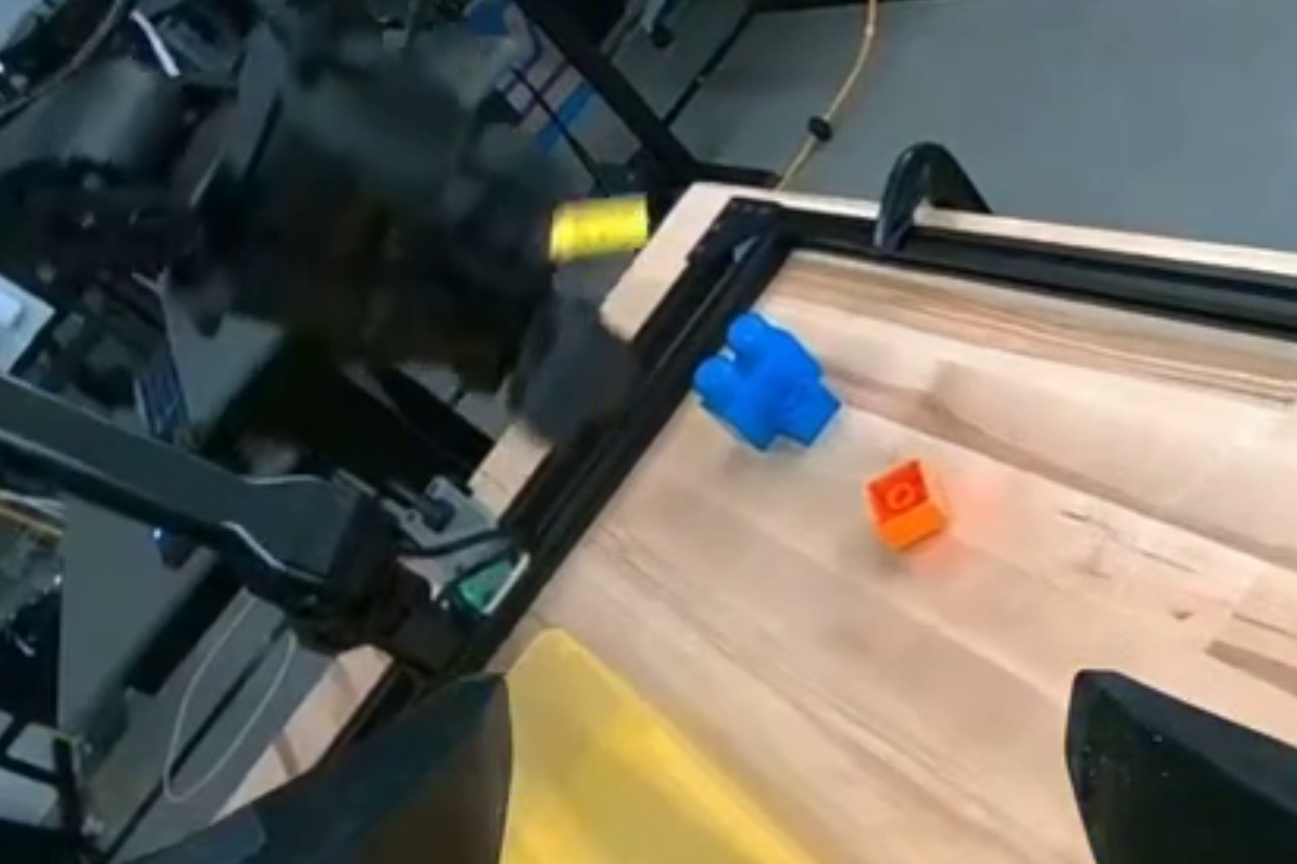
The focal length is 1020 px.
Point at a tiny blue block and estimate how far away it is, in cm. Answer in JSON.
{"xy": [758, 384], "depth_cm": 58.6}
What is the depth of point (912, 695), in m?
0.466
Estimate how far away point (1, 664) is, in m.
3.168
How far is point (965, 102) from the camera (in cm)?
213.0
